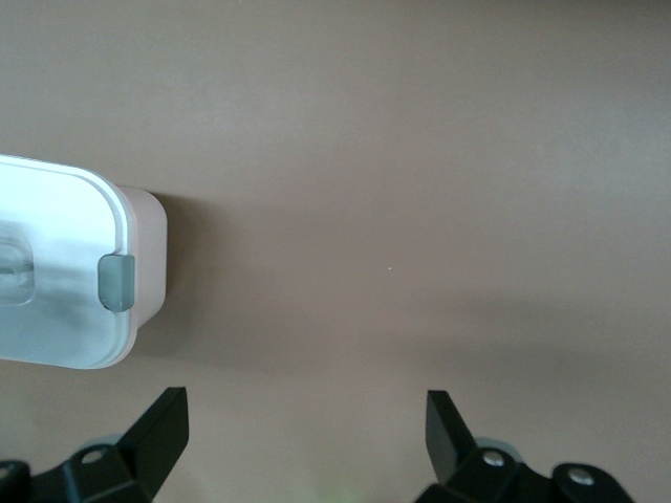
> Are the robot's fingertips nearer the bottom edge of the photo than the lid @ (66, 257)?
yes
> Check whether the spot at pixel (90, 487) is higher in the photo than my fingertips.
no
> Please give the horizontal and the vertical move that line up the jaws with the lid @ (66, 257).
left 290 mm, then up 22 mm
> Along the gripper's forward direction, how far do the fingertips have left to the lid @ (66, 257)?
292 mm
